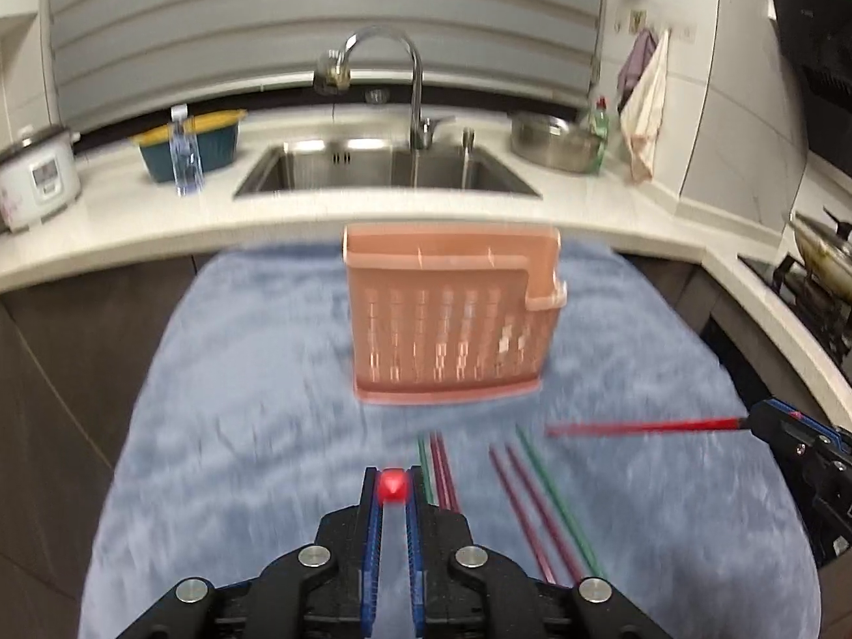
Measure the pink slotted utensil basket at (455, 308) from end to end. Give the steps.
Actual size ~ 16.2 cm
Opposite edges: (454, 222), (456, 401)
Apparent size = sqrt((456 - 454)**2 + (401 - 222)**2) = 179 px
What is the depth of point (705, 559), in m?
0.242
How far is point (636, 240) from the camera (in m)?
0.624
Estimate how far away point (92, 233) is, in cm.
56.0
